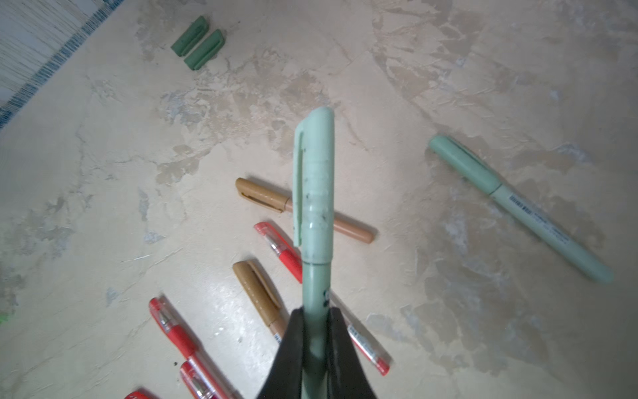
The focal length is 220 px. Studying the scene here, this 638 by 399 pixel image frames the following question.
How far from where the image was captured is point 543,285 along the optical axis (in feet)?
0.51

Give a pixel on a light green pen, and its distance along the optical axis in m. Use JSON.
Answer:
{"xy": [316, 287], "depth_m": 0.086}

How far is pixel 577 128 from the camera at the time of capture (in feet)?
0.57

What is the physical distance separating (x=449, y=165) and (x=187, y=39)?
1.117ft

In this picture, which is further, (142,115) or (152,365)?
(142,115)

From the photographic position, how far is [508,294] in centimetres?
15.9

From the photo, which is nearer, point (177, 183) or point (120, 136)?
point (177, 183)

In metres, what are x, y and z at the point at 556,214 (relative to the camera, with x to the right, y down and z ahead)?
(0.175, 0.012, 0.163)

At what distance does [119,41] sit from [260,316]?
433 mm

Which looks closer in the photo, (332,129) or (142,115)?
(332,129)

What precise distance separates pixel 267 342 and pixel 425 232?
0.513 ft

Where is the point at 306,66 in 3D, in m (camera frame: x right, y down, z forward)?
(-0.010, -0.133, 0.247)

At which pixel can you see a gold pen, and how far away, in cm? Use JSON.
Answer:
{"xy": [263, 199], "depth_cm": 21.1}

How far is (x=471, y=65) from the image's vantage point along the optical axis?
0.668ft

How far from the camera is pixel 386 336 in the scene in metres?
0.17

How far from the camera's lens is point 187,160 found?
0.843 feet

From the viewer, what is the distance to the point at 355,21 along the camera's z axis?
246mm

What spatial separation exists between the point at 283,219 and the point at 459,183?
0.15 m

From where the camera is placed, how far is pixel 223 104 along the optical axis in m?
0.26
